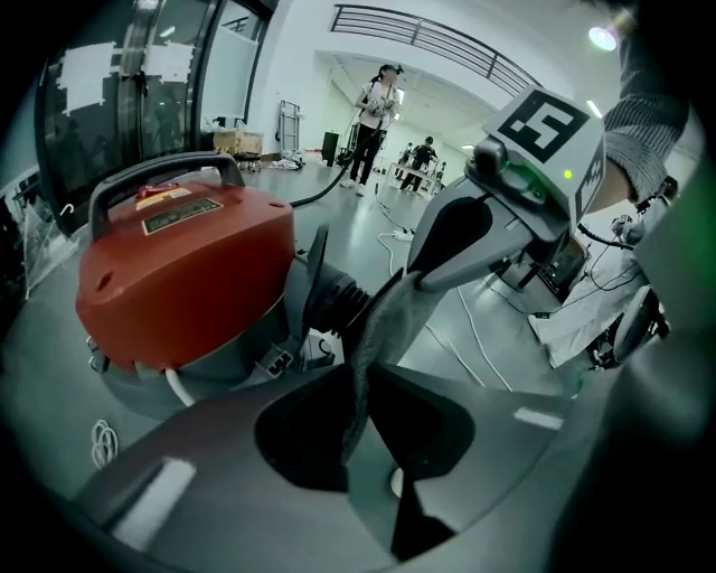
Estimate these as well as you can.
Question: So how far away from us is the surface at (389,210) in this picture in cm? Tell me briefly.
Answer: It's roughly 175cm from the lens.

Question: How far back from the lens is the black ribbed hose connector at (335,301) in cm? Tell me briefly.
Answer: The camera is 13cm from the black ribbed hose connector at (335,301).

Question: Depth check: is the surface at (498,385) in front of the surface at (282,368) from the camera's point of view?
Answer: nope

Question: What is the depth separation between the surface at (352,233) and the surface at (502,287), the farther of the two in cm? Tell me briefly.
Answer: Estimated 19cm.

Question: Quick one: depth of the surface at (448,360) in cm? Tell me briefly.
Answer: 59cm or so.

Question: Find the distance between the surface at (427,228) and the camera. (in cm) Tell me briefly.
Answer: 15cm, roughly.

